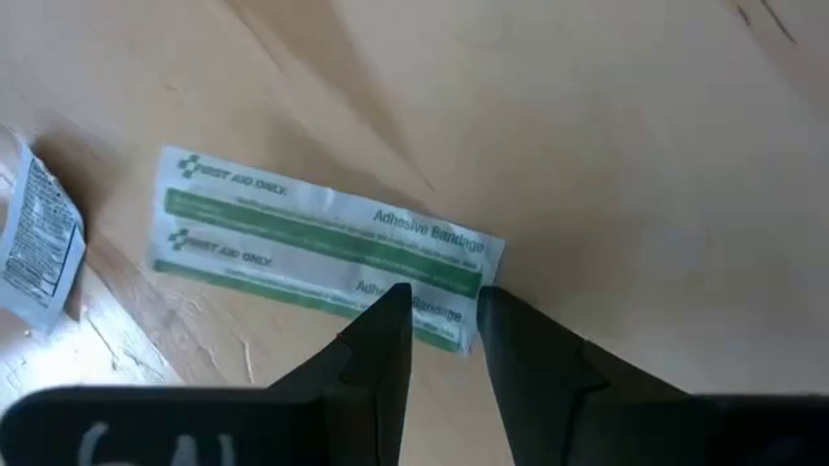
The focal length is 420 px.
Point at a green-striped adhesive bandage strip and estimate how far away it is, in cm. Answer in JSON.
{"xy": [311, 240], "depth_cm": 10.5}
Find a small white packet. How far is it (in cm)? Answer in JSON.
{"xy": [31, 240], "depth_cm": 12.6}
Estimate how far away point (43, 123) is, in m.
0.117
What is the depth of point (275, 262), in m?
0.109
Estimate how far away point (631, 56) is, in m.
0.083
